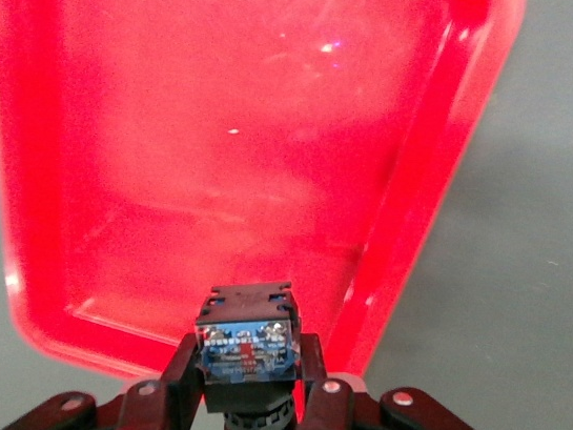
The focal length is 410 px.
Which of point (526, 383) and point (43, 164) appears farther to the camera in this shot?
point (526, 383)

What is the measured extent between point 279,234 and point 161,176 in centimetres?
9.0

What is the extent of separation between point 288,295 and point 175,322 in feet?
0.673

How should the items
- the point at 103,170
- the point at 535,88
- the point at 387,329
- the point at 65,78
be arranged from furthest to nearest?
the point at 387,329 → the point at 103,170 → the point at 65,78 → the point at 535,88

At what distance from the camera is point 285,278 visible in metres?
0.295

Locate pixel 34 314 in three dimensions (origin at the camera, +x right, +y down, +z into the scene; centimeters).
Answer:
(-20.2, 8.0, 31.8)

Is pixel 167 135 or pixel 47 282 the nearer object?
pixel 167 135

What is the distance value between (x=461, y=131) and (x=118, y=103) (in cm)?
20.6

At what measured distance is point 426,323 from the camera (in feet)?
0.975

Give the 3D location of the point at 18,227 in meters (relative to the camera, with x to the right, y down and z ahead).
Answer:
(-0.191, 0.009, 0.283)

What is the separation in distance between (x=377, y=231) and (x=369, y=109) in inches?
3.10

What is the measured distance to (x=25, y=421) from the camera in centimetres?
10.0

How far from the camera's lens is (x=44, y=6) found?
0.232 metres

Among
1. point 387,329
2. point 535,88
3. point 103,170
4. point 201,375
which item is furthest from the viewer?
point 387,329

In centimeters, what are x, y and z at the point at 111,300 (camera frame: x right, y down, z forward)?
(-14.2, 6.9, 32.7)

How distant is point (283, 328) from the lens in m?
0.134

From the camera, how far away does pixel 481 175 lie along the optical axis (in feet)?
0.813

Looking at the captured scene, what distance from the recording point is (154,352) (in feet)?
1.080

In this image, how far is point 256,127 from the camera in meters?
0.252

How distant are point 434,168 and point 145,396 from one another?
187 mm

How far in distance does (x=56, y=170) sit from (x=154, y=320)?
0.137 meters

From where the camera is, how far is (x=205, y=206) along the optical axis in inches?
11.00

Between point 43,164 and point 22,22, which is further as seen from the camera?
point 43,164
